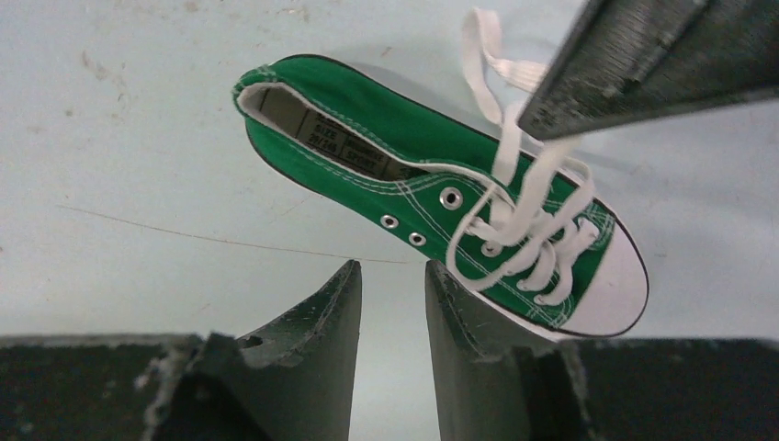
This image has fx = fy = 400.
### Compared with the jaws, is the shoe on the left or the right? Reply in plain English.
It's right for the shoe.

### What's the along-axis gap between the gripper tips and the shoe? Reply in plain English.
3.7 cm ahead.

